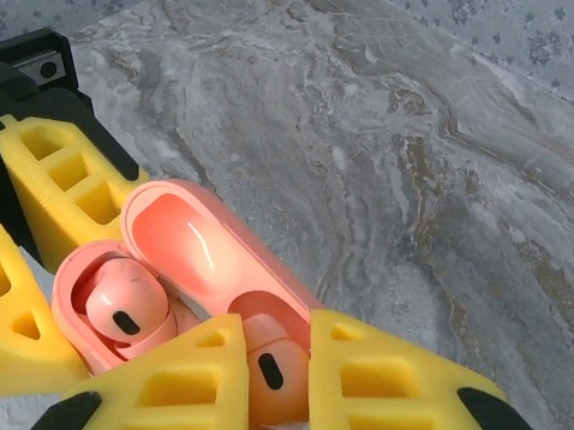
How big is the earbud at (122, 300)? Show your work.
Physical span ≈ 1.7 cm
Opposite edges: (95, 273), (153, 331)
Span in pixels = √((153 - 95)² + (331 - 273)²) = 82 px
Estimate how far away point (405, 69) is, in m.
0.59
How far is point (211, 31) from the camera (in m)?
0.67
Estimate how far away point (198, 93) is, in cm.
59.0
